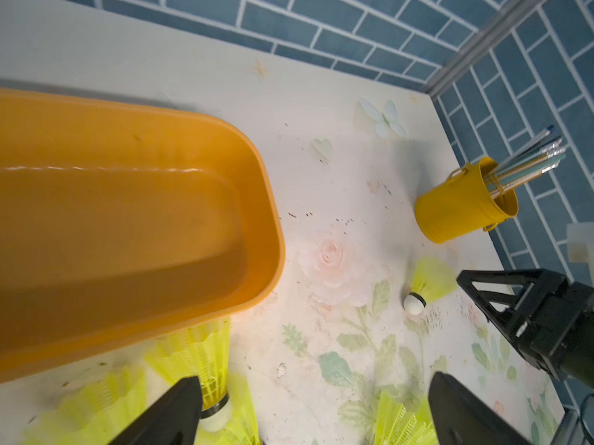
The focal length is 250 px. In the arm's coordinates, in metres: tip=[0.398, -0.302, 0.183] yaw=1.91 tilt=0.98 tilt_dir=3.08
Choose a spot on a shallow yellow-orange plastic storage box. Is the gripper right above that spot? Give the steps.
Shallow yellow-orange plastic storage box: at (126, 237)
Spot straight below the gripper: (224, 362)
Gap right in the image ≈ -0.095 m
Gap up in the image ≈ 0.096 m
Image right, in the arm's axes = (cos(yaw), sin(yaw)) = (cos(1.91), sin(1.91)) = (-0.333, 0.943)
Image up, in the arm's axes = (-sin(yaw), cos(yaw)) = (-0.943, -0.333)
Move = gap right × image right + gap up × image up = -0.095 × (-0.333, 0.943) + 0.096 × (-0.943, -0.333) = (-0.059, -0.122) m
Goal = tip + move = (0.398, -0.302) + (-0.059, -0.122) = (0.339, -0.424) m
Distance to move = √((-0.059)² + (-0.122)²) = 0.136 m
Lined up (within 0.02 m)? 0.136 ≥ 0.02, so no
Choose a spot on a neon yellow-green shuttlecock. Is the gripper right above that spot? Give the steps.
Neon yellow-green shuttlecock: at (93, 414)
Spot straight below the gripper: (224, 362)
Gap right in the image ≈ -0.085 m
Gap up in the image ≈ -0.030 m
Image right, in the arm's axes = (cos(yaw), sin(yaw)) = (cos(1.91), sin(1.91)) = (-0.333, 0.943)
Image up, in the arm's axes = (-sin(yaw), cos(yaw)) = (-0.943, -0.333)
Move = gap right × image right + gap up × image up = -0.085 × (-0.333, 0.943) + (-0.030) × (-0.943, -0.333) = (0.057, -0.070) m
Goal = tip + move = (0.398, -0.302) + (0.057, -0.070) = (0.455, -0.372) m
Distance to move = √(0.057² + (-0.070)²) = 0.090 m
Lined up (within 0.02 m)? 0.090 ≥ 0.02, so no
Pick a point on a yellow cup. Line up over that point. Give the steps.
Yellow cup: at (454, 209)
Spot straight below the gripper: (224, 362)
Gap right in the image ≈ 0.306 m
Gap up in the image ≈ 0.196 m
Image right, in the arm's axes = (cos(yaw), sin(yaw)) = (cos(1.91), sin(1.91)) = (-0.333, 0.943)
Image up, in the arm's axes = (-sin(yaw), cos(yaw)) = (-0.943, -0.333)
Move = gap right × image right + gap up × image up = 0.306 × (-0.333, 0.943) + 0.196 × (-0.943, -0.333) = (-0.287, 0.223) m
Goal = tip + move = (0.398, -0.302) + (-0.287, 0.223) = (0.111, -0.079) m
Distance to move = √((-0.287)² + 0.223²) = 0.363 m
Lined up before the move (within 0.02 m)? 0.363 ≥ 0.02, so no
